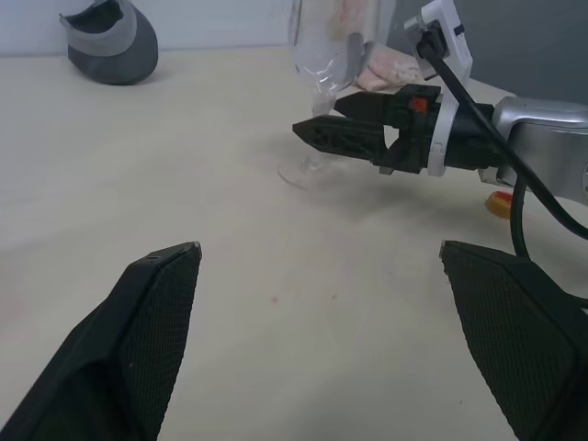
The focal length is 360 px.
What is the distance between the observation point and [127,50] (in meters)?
0.47

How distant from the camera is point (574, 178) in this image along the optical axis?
0.751 feet

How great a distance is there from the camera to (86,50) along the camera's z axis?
0.47m

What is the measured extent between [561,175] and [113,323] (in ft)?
0.88

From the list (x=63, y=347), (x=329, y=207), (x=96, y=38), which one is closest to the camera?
(x=63, y=347)

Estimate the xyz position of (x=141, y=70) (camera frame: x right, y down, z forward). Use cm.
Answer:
(-21.1, -20.9, 49.8)

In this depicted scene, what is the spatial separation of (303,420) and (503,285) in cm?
13.4

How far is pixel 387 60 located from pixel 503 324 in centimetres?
70.5

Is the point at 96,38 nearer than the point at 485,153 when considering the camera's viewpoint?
No

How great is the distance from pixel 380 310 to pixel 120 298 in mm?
191

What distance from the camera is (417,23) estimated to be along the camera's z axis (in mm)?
221

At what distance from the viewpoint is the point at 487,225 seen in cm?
32.0

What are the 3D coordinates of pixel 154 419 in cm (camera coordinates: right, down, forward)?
(-2.7, 3.8, 7.0)

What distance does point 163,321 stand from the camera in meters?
0.07

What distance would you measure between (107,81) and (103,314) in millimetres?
529

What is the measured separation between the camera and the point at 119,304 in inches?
2.62

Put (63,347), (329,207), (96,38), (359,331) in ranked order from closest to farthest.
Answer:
(63,347) → (359,331) → (329,207) → (96,38)

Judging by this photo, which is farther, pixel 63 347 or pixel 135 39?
pixel 135 39

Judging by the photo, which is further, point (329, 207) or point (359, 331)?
point (329, 207)

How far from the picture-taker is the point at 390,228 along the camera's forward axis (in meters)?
0.30

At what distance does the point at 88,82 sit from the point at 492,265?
56.1 cm

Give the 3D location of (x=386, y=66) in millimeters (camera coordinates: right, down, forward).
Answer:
(163, -280, 656)

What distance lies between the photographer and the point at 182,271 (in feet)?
0.29
